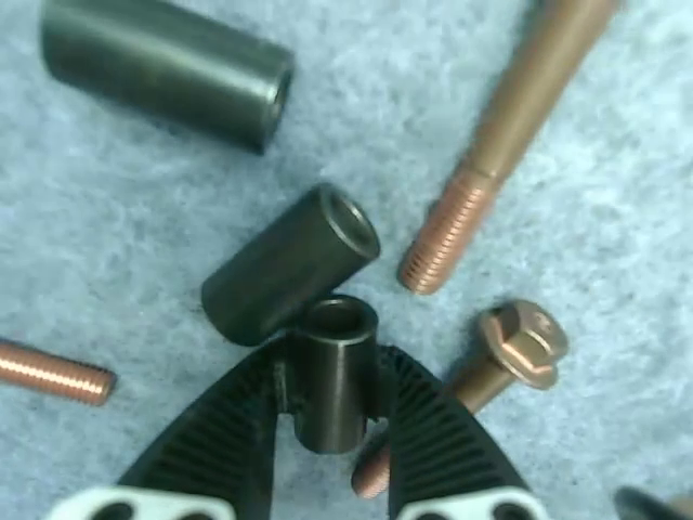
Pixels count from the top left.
1. If objects are stored in an array ordered by image column, with index 0 at the left, which gets index 0: the copper flanged bolt seen at (525,341) or the short dark metal sleeve seen at (323,238)?
A: the copper flanged bolt
B: the short dark metal sleeve
B: the short dark metal sleeve
2. In this photo, which way should my eyes move to go from the short dark metal sleeve seen at (323,238) to the copper flanged bolt seen at (525,341), right or left?
A: right
B: left
A: right
3. In a Cartesian frame with y pointing up over the image, would subtracting the y of the short dark metal sleeve seen at (323,238) from the y of the copper flanged bolt seen at (525,341) give a negative or positive number?
A: positive
B: negative
B: negative
